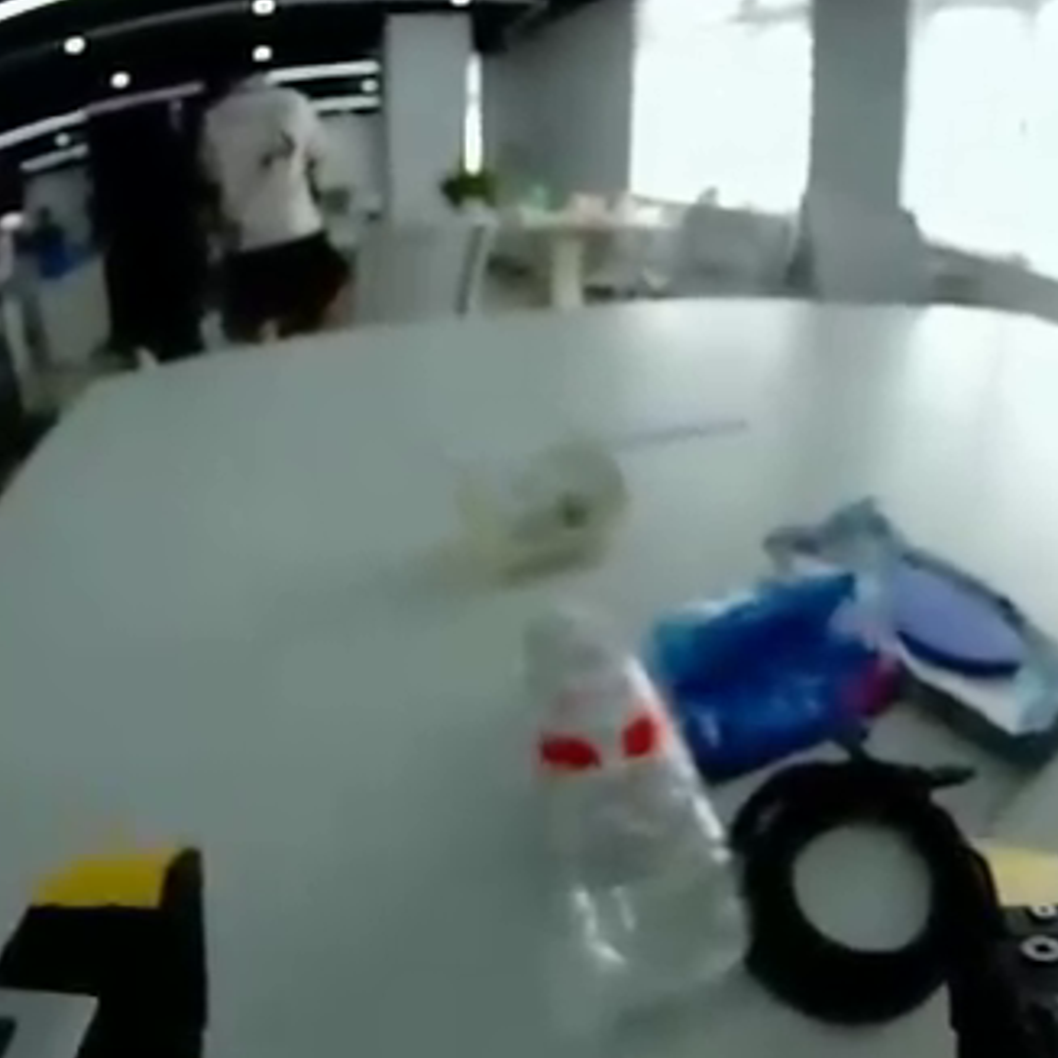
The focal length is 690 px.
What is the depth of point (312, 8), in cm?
372.2
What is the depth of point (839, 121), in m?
2.51
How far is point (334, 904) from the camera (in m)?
0.22
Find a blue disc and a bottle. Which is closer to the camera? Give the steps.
Blue disc: pixel (949, 622), depth ≈ 34.4 cm
Bottle: pixel (642, 842), depth ≈ 20.7 cm
Compare the depths: 20.7 < 34.4
Closer to the camera: bottle
